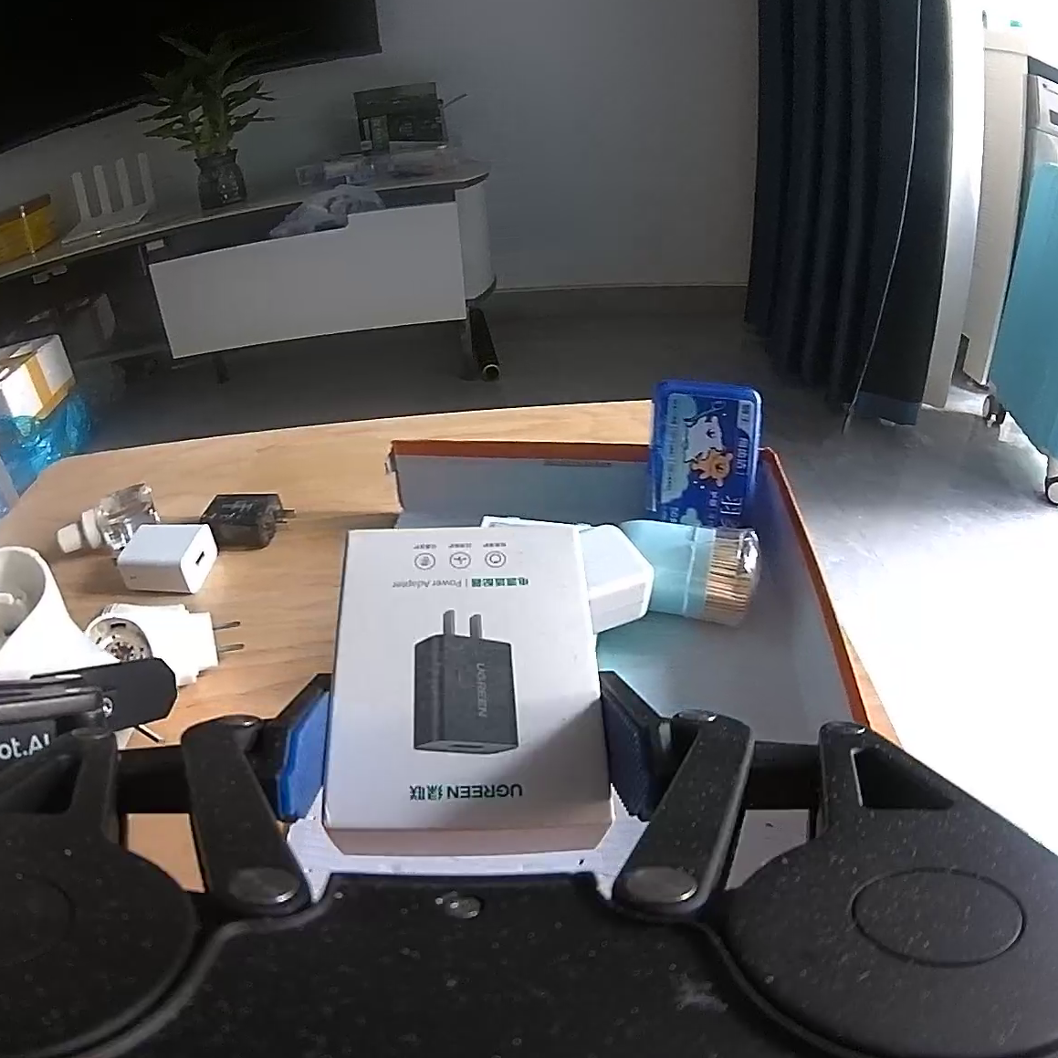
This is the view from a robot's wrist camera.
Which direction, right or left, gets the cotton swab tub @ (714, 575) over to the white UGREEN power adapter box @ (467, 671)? left
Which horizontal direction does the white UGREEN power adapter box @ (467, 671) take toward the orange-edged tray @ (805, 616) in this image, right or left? right
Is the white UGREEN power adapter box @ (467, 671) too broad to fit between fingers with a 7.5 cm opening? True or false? false
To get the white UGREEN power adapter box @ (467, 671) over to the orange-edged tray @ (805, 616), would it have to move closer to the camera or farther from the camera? farther
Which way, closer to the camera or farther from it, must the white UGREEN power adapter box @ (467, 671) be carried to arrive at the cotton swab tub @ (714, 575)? farther
